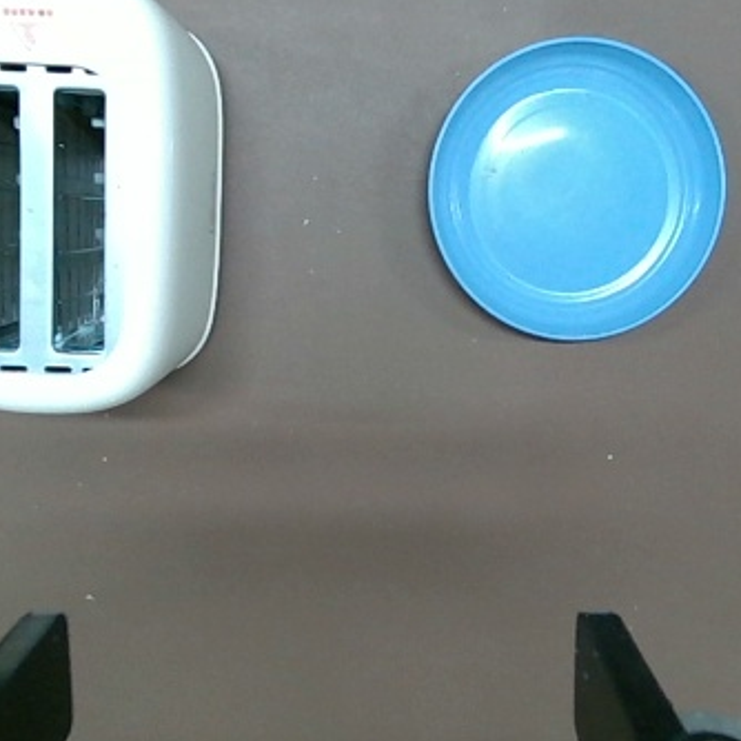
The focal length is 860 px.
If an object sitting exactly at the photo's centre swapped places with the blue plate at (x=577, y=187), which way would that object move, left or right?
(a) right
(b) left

(a)

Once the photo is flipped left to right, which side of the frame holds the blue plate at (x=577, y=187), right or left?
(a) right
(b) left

(b)

